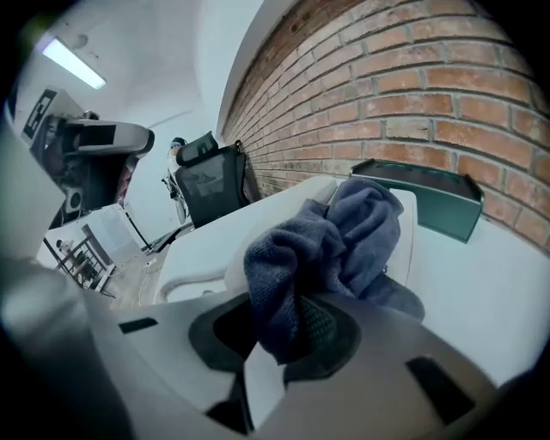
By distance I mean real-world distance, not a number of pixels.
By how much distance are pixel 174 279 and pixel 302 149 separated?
0.642 m

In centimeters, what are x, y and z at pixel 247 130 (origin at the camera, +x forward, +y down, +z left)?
(98.3, -77.8, 26.3)

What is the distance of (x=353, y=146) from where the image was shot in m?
0.342

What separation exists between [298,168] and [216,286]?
633 millimetres

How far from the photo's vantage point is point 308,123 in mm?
446

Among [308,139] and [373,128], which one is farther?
[308,139]

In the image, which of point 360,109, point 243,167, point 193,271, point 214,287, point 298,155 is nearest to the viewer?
point 214,287

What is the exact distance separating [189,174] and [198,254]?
86.6 cm

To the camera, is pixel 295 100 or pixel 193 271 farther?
pixel 295 100

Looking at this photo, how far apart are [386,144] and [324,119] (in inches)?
9.18

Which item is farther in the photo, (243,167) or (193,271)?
(243,167)

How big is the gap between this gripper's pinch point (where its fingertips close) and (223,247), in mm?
174

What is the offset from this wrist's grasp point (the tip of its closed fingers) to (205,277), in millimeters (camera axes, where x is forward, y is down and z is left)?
(78, 40, 110)

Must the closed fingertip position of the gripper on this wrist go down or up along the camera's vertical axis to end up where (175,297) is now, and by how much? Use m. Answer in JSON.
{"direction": "down", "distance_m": 0.073}

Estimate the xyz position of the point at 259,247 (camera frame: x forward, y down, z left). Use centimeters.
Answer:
(9.2, 2.0, 1.3)

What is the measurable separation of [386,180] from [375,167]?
95 mm

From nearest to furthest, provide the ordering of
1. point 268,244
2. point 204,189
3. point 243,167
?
1. point 268,244
2. point 204,189
3. point 243,167

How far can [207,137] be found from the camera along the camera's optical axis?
0.744 meters

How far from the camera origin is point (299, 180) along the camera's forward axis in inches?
27.03

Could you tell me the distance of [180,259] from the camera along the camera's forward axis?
0.811 ft

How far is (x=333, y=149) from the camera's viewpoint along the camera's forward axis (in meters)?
0.415

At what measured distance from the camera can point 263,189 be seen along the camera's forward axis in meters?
1.305

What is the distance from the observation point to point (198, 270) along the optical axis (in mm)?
200

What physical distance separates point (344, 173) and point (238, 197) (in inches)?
26.47

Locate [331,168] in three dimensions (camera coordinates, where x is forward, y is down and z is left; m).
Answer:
(0.465, -0.198, -0.205)

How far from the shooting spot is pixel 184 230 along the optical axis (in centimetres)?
238.9

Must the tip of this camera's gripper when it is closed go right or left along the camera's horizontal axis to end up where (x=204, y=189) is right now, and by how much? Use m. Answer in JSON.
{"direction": "left", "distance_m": 0.521}
